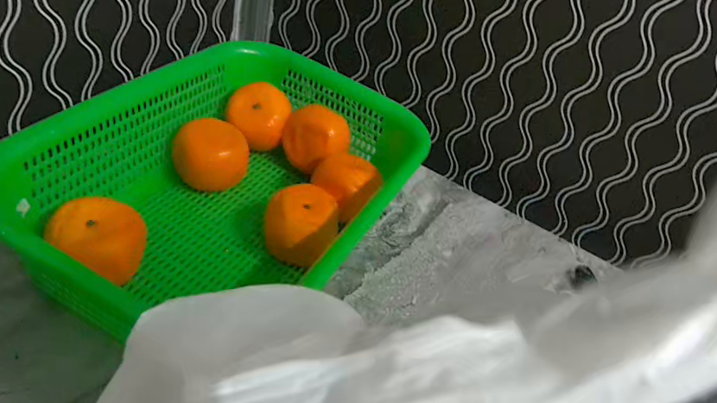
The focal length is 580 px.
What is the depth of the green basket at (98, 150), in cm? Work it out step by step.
True size ≈ 38.8 cm
Edges: (26, 268), (403, 108)
Apparent size = √((403 − 26)² + (268 − 108)²) = 410 px
Distance = focal length × true size ÷ apparent size = 580 × 38.8 ÷ 410 = 54.9 cm
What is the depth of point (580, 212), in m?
0.765
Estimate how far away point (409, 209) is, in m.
0.689
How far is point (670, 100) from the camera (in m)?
0.656
